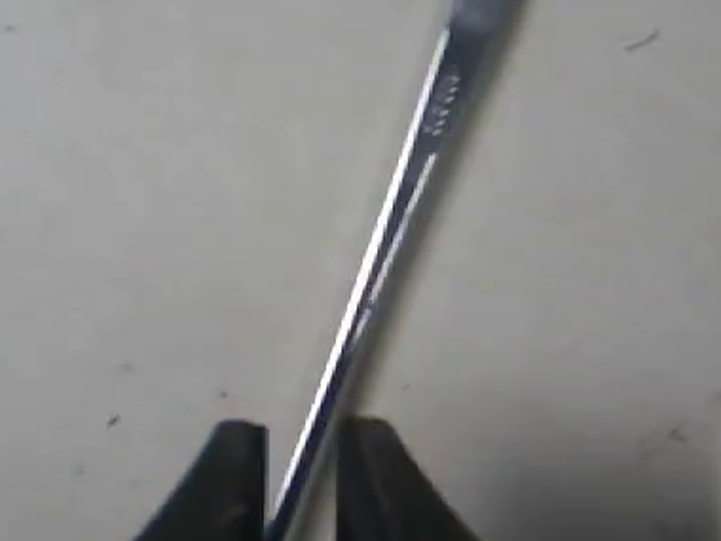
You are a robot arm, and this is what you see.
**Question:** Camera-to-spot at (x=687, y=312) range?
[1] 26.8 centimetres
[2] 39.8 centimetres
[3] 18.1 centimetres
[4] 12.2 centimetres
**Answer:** 3

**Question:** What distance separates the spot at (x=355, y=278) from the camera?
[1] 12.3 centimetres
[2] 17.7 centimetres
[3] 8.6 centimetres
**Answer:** 2

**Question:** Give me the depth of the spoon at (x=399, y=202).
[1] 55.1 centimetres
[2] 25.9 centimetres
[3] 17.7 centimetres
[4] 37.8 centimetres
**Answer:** 3

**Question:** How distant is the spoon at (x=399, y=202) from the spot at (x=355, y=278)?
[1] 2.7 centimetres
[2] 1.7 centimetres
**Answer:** 2

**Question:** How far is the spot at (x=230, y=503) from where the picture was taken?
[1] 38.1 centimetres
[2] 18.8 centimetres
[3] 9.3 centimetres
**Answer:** 3

